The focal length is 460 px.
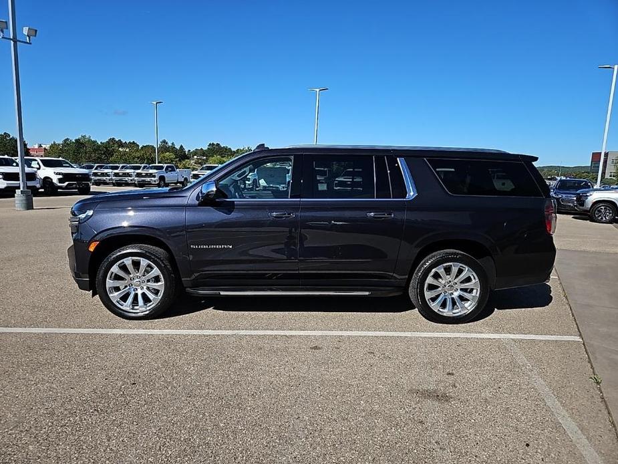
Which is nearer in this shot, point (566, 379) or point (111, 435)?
point (111, 435)

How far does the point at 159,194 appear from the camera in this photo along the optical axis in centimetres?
478

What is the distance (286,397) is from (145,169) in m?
31.9

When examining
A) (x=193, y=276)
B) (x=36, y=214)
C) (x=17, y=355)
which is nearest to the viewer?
(x=17, y=355)

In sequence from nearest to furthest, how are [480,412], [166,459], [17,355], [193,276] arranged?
[166,459], [480,412], [17,355], [193,276]

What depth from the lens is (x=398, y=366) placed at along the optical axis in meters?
3.80

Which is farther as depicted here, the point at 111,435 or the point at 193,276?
the point at 193,276

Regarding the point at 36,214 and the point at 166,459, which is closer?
the point at 166,459

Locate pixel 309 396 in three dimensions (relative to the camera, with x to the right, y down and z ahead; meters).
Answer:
(0.00, 1.18, 3.29)

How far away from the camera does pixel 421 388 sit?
3424mm

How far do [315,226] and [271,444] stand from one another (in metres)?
2.35

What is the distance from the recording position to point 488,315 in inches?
205

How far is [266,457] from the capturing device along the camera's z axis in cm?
260

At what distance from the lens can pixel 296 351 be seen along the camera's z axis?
13.4 feet

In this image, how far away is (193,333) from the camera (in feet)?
14.6

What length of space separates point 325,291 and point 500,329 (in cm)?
184

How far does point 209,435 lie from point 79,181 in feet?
76.6

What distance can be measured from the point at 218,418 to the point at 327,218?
89.8 inches

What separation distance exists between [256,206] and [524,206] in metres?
2.81

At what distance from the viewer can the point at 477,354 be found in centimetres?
409

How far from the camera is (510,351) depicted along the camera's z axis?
4176 millimetres

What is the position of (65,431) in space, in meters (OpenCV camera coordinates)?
(-1.49, 1.22, 2.80)

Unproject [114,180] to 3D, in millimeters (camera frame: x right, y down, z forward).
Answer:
(-14445, -3797, 34062)
